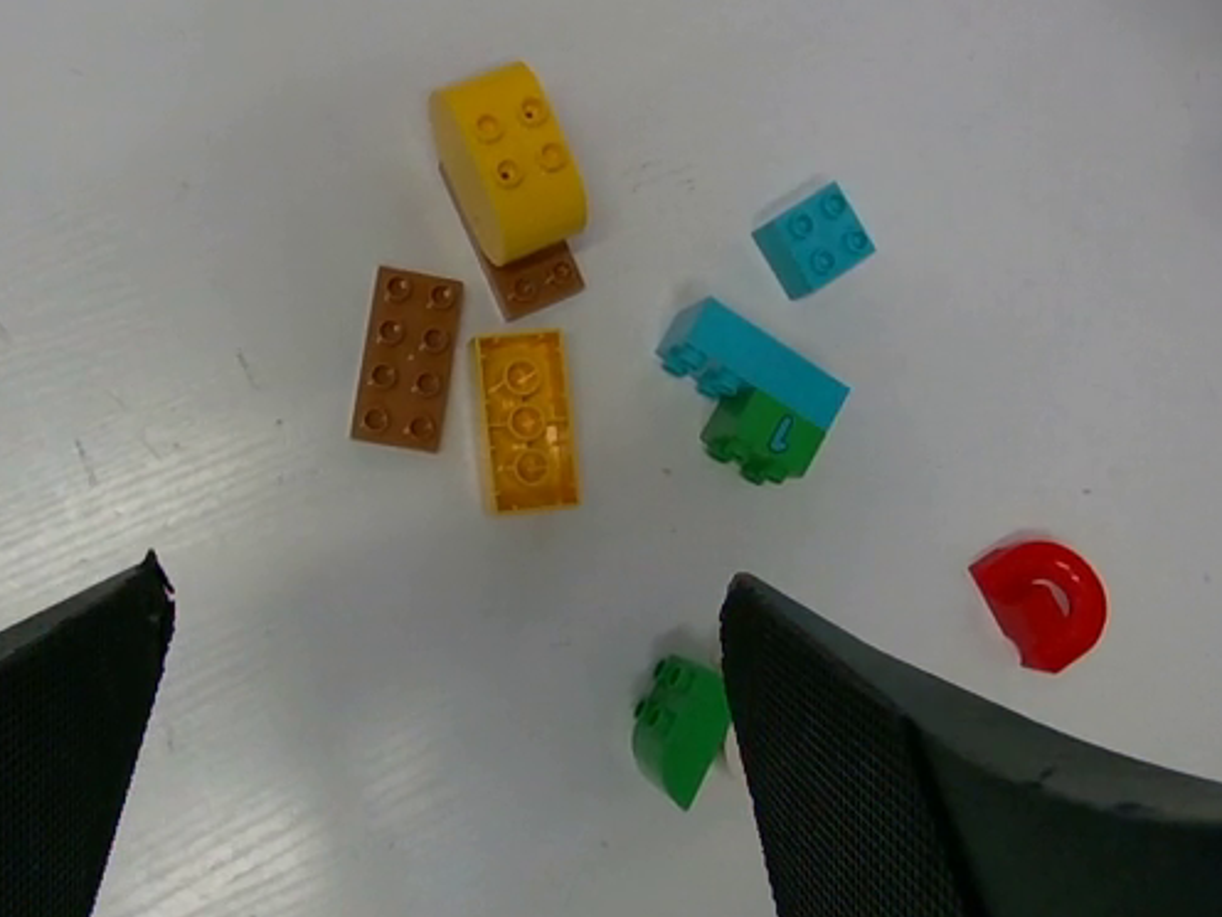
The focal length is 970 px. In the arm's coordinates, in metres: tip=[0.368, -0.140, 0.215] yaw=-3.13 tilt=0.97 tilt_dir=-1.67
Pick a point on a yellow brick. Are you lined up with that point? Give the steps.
Yellow brick: at (506, 151)
Spot straight below the gripper: (378, 562)
Gap right in the image ≈ 0.038 m
Gap up in the image ≈ 0.136 m
Image right, in the arm's axes = (cos(yaw), sin(yaw)) = (cos(-3.13), sin(-3.13)) = (-1.000, -0.012)
Image up, in the arm's axes = (-sin(yaw), cos(yaw)) = (0.012, -1.000)
Move = gap right × image right + gap up × image up = 0.038 × (-1.000, -0.012) + 0.136 × (0.012, -1.000) = (-0.036, -0.136) m
Goal = tip + move = (0.368, -0.140) + (-0.036, -0.136) = (0.332, -0.276) m
Length of the move = √((-0.036)² + (-0.136)²) = 0.141 m
Lined up (within 0.02 m)? 0.141 ≥ 0.02, so no
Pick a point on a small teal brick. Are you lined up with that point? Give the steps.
Small teal brick: at (816, 237)
Spot straight below the gripper: (378, 562)
Gap right in the image ≈ 0.162 m
Gap up in the image ≈ 0.123 m
Image right, in the arm's axes = (cos(yaw), sin(yaw)) = (cos(-3.13), sin(-3.13)) = (-1.000, -0.012)
Image up, in the arm's axes = (-sin(yaw), cos(yaw)) = (0.012, -1.000)
Move = gap right × image right + gap up × image up = 0.162 × (-1.000, -0.012) + 0.123 × (0.012, -1.000) = (-0.161, -0.125) m
Goal = tip + move = (0.368, -0.140) + (-0.161, -0.125) = (0.207, -0.265) m
Length of the move = √((-0.161)² + (-0.125)²) = 0.204 m
Lined up (within 0.02 m)? 0.204 ≥ 0.02, so no
